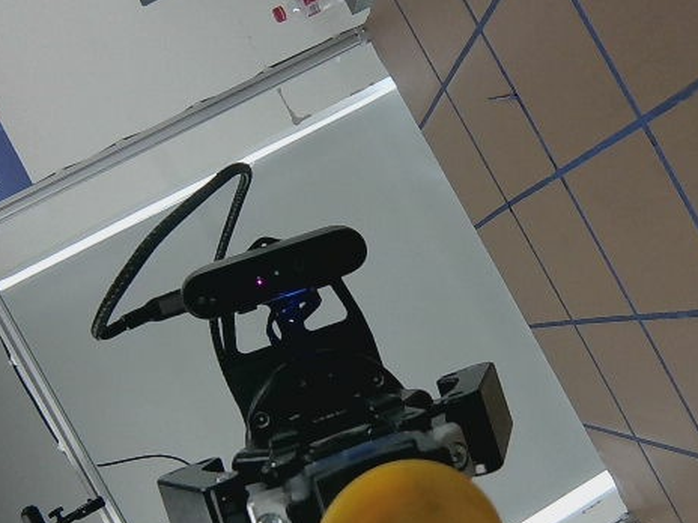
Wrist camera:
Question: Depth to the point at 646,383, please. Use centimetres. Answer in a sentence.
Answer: From the viewpoint of this photo, the point at 646,383 is 109.4 centimeters away.

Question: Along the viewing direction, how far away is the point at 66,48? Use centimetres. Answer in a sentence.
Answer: From the viewpoint of this photo, the point at 66,48 is 263.6 centimeters away.

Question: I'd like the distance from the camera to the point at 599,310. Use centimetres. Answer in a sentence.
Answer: The point at 599,310 appears at a camera distance of 111.9 centimeters.

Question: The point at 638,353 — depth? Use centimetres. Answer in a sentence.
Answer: Along the camera's viewing axis, the point at 638,353 is 106.4 centimeters out.

